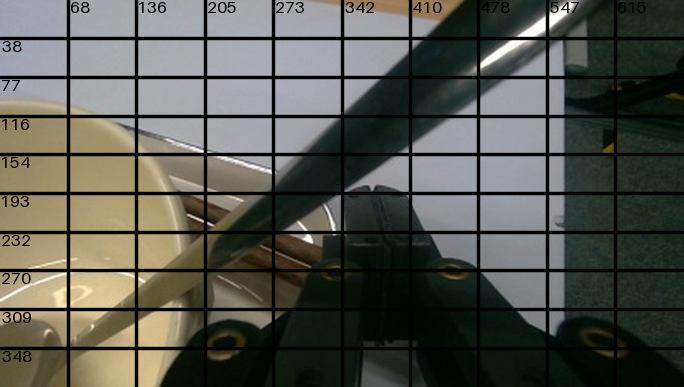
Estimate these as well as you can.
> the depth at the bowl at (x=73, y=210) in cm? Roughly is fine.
11 cm
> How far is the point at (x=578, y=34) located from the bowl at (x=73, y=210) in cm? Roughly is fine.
151 cm
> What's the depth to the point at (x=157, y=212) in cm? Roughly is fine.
8 cm
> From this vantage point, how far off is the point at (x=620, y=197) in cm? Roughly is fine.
89 cm
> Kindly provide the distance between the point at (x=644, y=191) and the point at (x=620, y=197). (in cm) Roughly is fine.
7 cm
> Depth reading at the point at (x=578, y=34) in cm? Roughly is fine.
119 cm
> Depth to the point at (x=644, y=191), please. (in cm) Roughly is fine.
90 cm
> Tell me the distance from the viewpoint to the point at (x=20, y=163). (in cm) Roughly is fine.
10 cm
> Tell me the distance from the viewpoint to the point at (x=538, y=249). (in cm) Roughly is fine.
14 cm
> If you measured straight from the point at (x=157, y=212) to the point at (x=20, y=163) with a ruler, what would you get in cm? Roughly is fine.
5 cm
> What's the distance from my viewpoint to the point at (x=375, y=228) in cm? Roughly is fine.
8 cm
